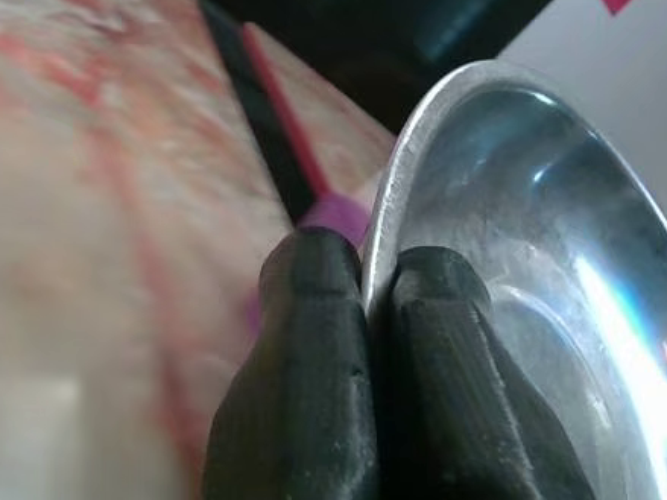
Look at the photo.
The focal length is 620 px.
Report the point-to-point distance between the surface at (90,284) and the surface at (64,169). In cm, please.
8.0 cm.
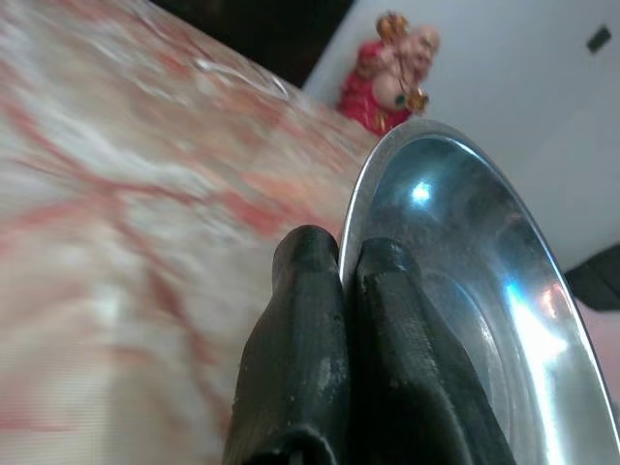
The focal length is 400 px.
Report the point-to-point distance between the surface at (384,50) and the surface at (204,296). In cm, please.
110.0 cm.
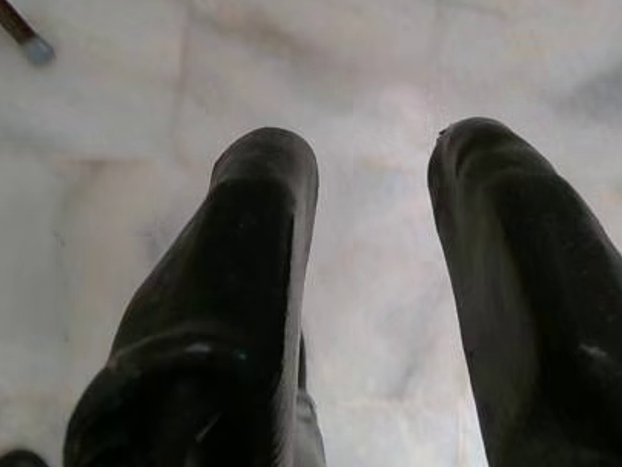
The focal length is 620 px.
Report the point-to-point distance between the surface at (294,59) and the surface at (169,39). In cm, please.
13.9 cm.
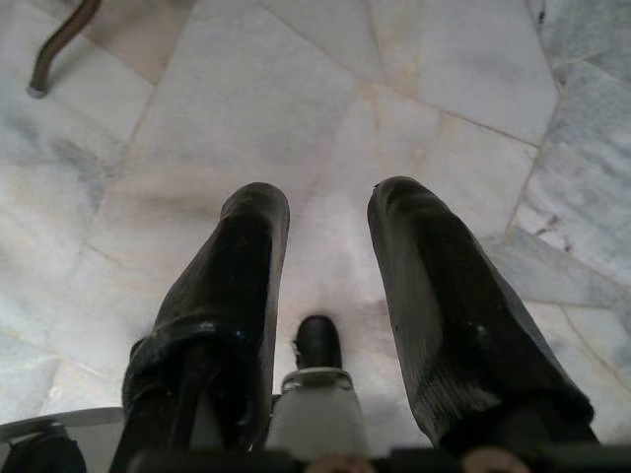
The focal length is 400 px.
Report the point-to-point distance between the surface at (26,230) and the surface at (510,253). In cm, please.
83.7 cm.
